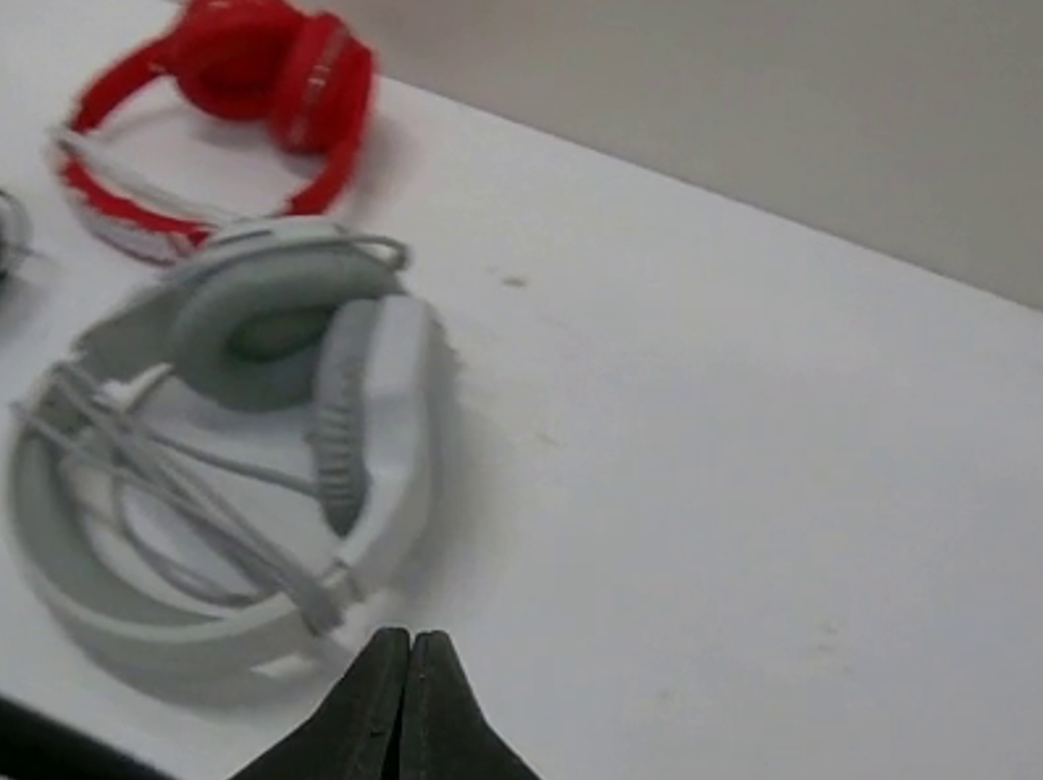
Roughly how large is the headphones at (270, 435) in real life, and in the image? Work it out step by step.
Real size ≈ 20.5 cm
Endpoints: (45, 606), (433, 313)
Size in the image = √((433 − 45)² + (606 − 313)²) = 486 px
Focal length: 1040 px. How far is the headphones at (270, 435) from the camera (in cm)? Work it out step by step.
Depth = focal length × real size ÷ size in the image = 1040 × 20.5 ÷ 486 = 43.9 cm
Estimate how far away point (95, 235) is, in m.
0.604
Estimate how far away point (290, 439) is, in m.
0.526
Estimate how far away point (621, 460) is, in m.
0.532
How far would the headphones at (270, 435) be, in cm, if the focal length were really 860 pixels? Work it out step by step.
Depth = focal length × real size ÷ size in the image = 860 × 20.5 ÷ 486 = 36.3 cm
